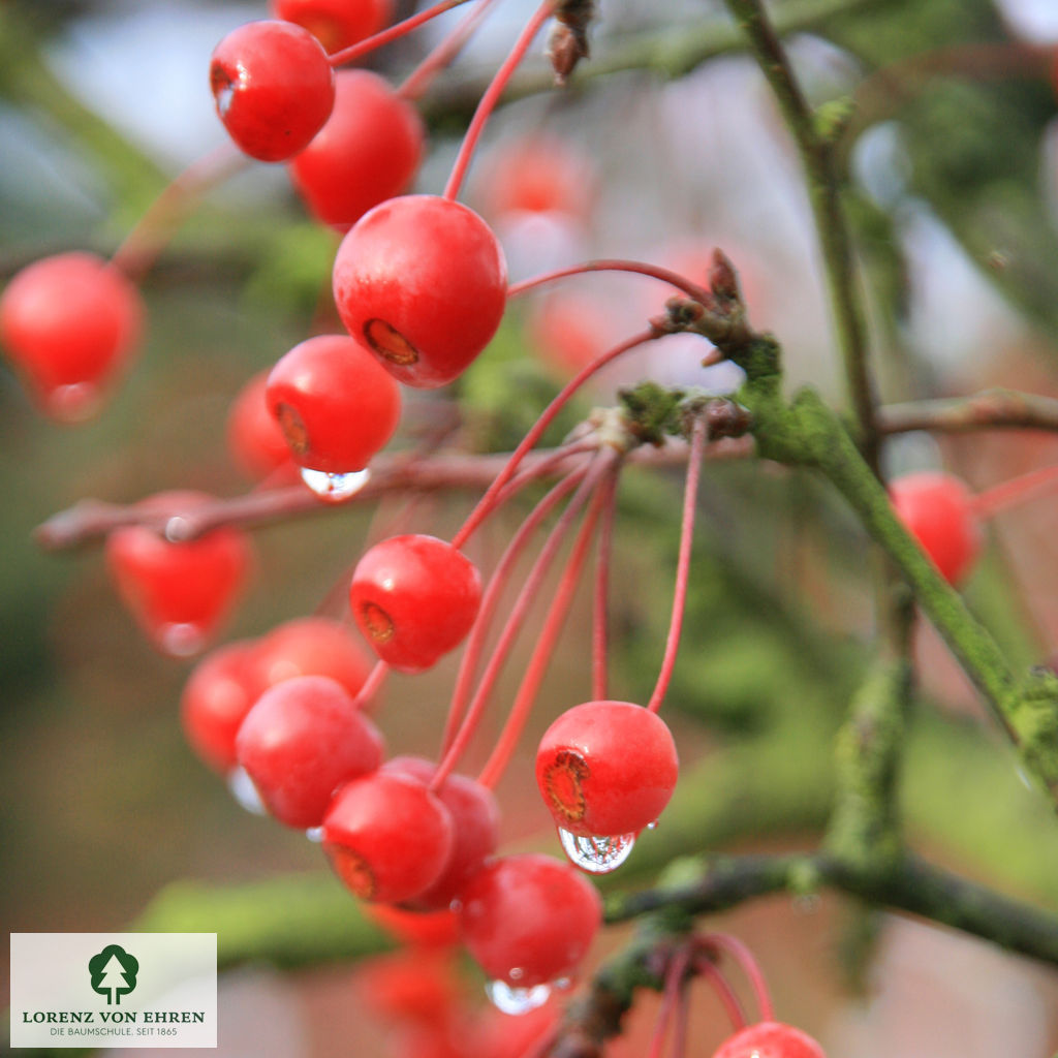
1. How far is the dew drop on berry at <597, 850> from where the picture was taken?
12.3 cm
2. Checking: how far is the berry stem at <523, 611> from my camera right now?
13.2 cm
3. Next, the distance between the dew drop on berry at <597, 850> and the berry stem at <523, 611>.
2.0 cm
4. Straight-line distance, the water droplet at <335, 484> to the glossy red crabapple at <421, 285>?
3.0 cm
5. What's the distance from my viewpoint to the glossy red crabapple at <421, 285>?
11.3 cm
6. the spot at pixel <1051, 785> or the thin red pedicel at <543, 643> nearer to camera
the spot at pixel <1051, 785>
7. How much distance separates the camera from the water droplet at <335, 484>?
14.0 cm
